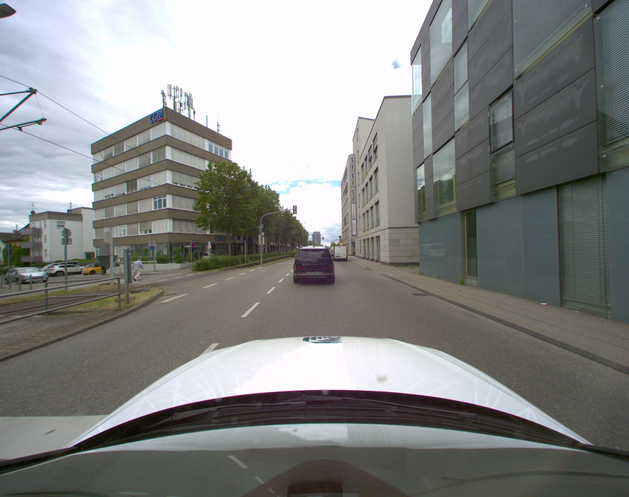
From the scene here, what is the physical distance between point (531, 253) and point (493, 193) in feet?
7.58

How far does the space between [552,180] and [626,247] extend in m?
2.04

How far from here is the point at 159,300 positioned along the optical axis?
789 cm

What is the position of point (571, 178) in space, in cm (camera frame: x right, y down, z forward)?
(562, -151, 523)

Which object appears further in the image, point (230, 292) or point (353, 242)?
point (353, 242)

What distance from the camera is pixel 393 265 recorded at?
65.5 feet

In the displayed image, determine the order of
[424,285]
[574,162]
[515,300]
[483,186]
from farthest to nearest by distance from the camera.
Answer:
[424,285], [483,186], [515,300], [574,162]

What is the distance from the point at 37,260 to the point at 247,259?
47320 millimetres

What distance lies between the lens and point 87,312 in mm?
6595

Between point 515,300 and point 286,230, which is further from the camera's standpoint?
point 286,230

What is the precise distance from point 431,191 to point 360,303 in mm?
8382

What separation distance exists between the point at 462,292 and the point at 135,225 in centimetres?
4319

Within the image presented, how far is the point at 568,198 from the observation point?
18.2 feet

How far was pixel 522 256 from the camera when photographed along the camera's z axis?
6.78 m

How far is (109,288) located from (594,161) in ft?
60.2

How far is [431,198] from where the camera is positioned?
1212 centimetres

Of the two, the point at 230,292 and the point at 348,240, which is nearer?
the point at 230,292

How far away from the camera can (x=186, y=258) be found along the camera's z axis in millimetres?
28855

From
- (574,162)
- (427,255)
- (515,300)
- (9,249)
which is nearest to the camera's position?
(574,162)

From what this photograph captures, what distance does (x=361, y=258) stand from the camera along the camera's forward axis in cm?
3469

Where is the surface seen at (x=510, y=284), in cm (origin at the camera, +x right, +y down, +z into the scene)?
(590, 114, 726)

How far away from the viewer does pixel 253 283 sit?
37.6 feet

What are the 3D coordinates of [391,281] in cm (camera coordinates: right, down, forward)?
(345, 164, 1125)
